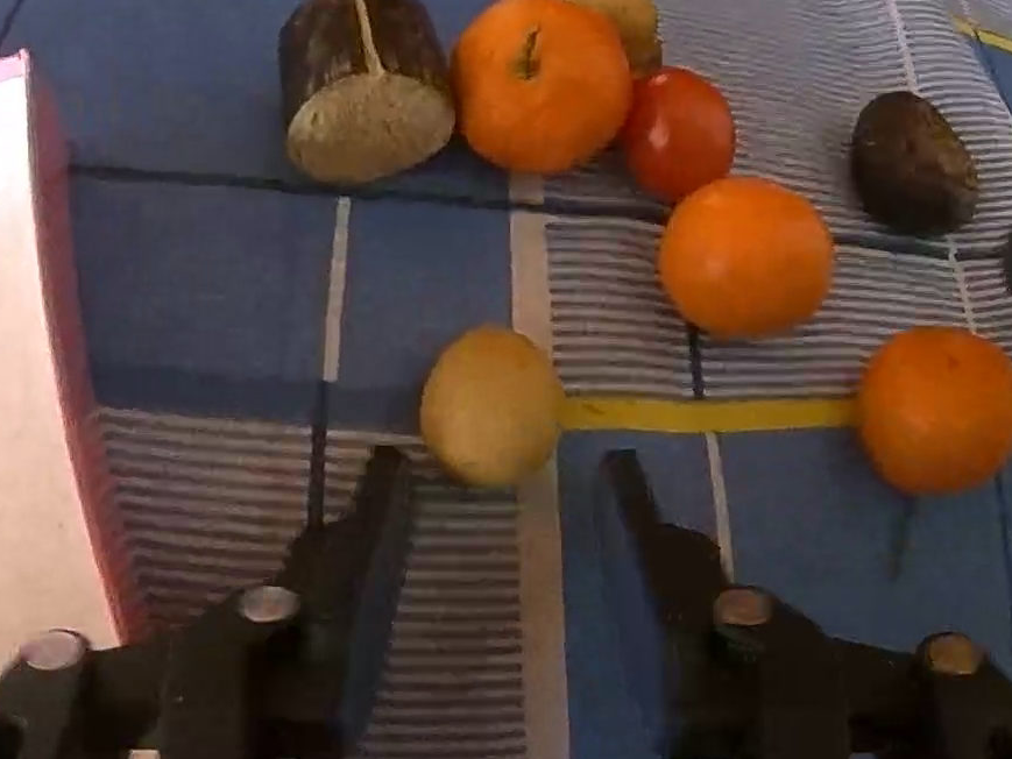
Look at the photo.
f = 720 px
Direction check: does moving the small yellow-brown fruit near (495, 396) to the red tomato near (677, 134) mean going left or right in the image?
right
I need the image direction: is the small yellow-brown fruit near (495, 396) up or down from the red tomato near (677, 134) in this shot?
down
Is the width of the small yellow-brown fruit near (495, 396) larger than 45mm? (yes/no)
no
